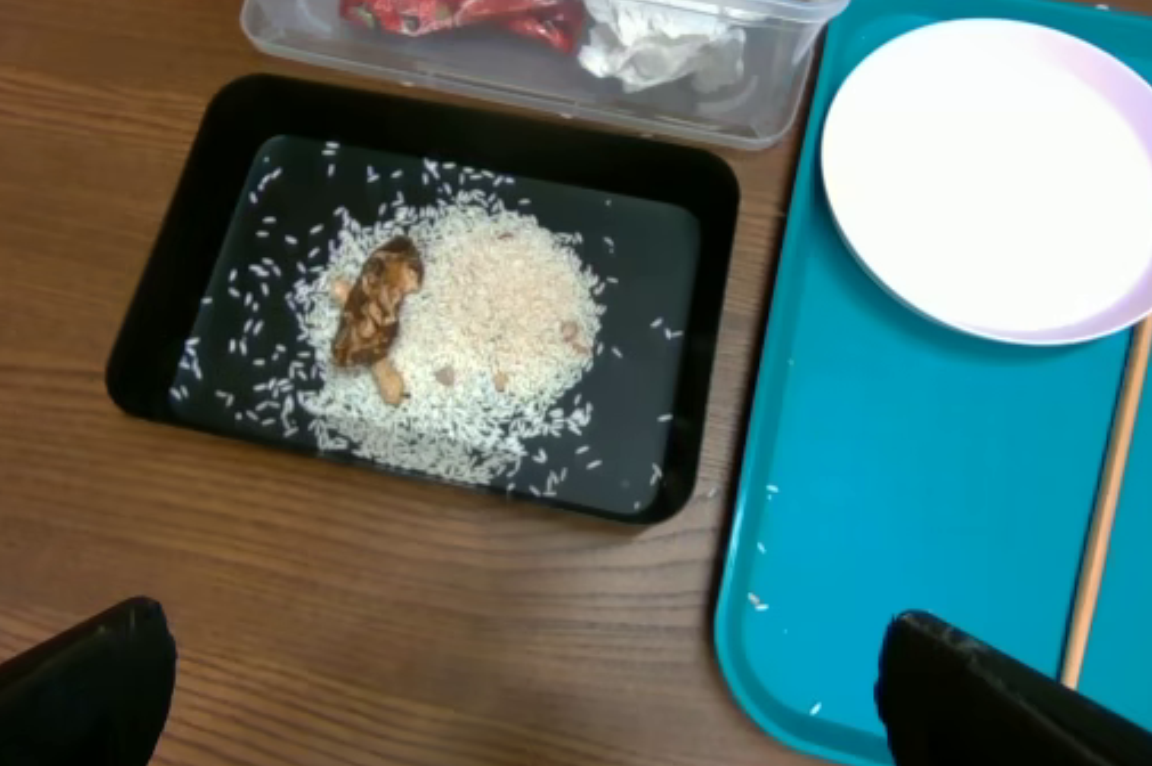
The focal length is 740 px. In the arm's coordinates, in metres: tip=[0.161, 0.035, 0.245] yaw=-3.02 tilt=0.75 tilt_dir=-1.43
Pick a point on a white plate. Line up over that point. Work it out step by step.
White plate: at (1011, 167)
Spot straight below the gripper: (534, 615)
Gap right in the image ≈ 0.248 m
Gap up in the image ≈ 0.227 m
Image right, in the arm's axes = (cos(yaw), sin(yaw)) = (cos(-3.02), sin(-3.02)) = (-0.993, -0.121)
Image up, in the arm's axes = (-sin(yaw), cos(yaw)) = (0.121, -0.993)
Move = gap right · image right + gap up · image up = 0.248 · (-0.993, -0.121) + 0.227 · (0.121, -0.993) = (-0.219, -0.255) m
New position = tip + move = (0.161, 0.035) + (-0.219, -0.255) = (-0.058, -0.220) m
Distance to move = √((-0.219)² + (-0.255)²) = 0.336 m
Lined up to begin with (within 0.02 m)? 0.336 ≥ 0.02, so no
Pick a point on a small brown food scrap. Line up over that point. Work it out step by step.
Small brown food scrap: at (393, 272)
Spot straight below the gripper: (534, 615)
Gap right in the image ≈ -0.072 m
Gap up in the image ≈ 0.161 m
Image right, in the arm's axes = (cos(yaw), sin(yaw)) = (cos(-3.02), sin(-3.02)) = (-0.993, -0.121)
Image up, in the arm's axes = (-sin(yaw), cos(yaw)) = (0.121, -0.993)
Move = gap right · image right + gap up · image up = -0.072 · (-0.993, -0.121) + 0.161 · (0.121, -0.993) = (0.091, -0.151) m
New position = tip + move = (0.161, 0.035) + (0.091, -0.151) = (0.252, -0.116) m
Distance to move = √(0.091² + (-0.151)²) = 0.176 m
Lined up to begin with (within 0.02 m)? 0.176 ≥ 0.02, so no
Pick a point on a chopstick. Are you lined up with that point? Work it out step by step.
Chopstick: at (1137, 361)
Spot straight below the gripper: (534, 615)
Gap right in the image ≈ 0.294 m
Gap up in the image ≈ 0.122 m
Image right, in the arm's axes = (cos(yaw), sin(yaw)) = (cos(-3.02), sin(-3.02)) = (-0.993, -0.121)
Image up, in the arm's axes = (-sin(yaw), cos(yaw)) = (0.121, -0.993)
Move = gap right · image right + gap up · image up = 0.294 · (-0.993, -0.121) + 0.122 · (0.121, -0.993) = (-0.277, -0.157) m
New position = tip + move = (0.161, 0.035) + (-0.277, -0.157) = (-0.116, -0.122) m
Distance to move = √((-0.277)² + (-0.157)²) = 0.318 m
Lined up (within 0.02 m)? 0.318 ≥ 0.02, so no
